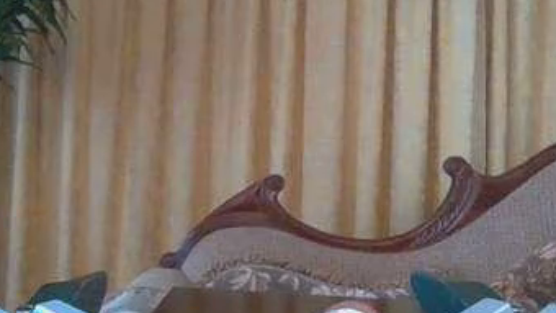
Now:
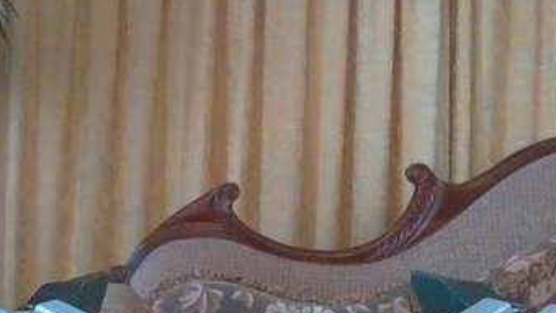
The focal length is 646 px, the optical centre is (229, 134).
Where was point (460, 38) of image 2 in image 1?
[496, 36]
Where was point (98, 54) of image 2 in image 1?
[148, 55]
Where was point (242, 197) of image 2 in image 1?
[286, 188]
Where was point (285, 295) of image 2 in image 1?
[329, 280]
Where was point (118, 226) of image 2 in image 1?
[166, 218]
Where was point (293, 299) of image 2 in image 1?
[336, 283]
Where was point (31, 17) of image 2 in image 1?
[85, 20]
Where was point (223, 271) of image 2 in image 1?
[270, 256]
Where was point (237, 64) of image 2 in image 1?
[280, 63]
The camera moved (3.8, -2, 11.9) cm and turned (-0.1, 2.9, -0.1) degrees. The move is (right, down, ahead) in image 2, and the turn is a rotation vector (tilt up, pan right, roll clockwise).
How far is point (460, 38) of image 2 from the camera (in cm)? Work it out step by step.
In image 1: (496, 36)
Lens distortion: small
Corrected for the turn = (496, 36) rotated by (0.1, -2.9, 0.1) degrees = (459, 37)
Parallax in x = 459 - 460 = -1 px, too small to triangulate
Estimated depth ≈ 238.3 cm
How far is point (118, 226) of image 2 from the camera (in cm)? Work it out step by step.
In image 1: (166, 218)
Lens distortion: small
Corrected for the turn = (166, 218) rotated by (0.1, -2.9, 0.1) degrees = (133, 217)
Parallax in x = 133 - 118 = 15 px
Pixels from centre = 133 - 229 = -96 px
Depth = (focal length × move right - pixels from centre × move ahead) / parallax = (646 × 3.8 - (-96) × 11.9) / 15 = (2454.8 - (-1142.4)) / 15 = 3597.2 / 15 = 239.8 cm
